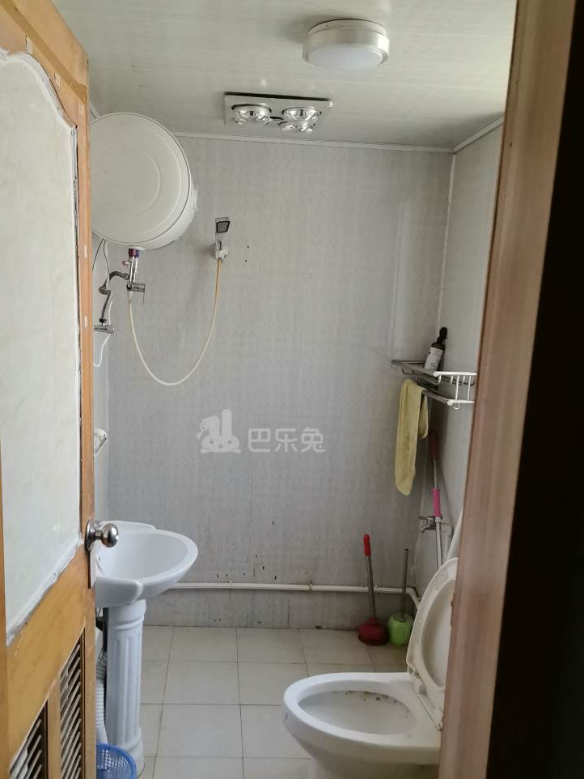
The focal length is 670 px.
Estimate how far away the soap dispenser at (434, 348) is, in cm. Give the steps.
Edge pixels: (444, 326), (429, 372)
Physical span ≈ 20.5 cm
Span in the image = √((444 − 429)² + (372 − 326)²) = 48 px
Depth = focal length × physical span ÷ span in the image = 670 × 20.5 ÷ 48 = 286.1 cm
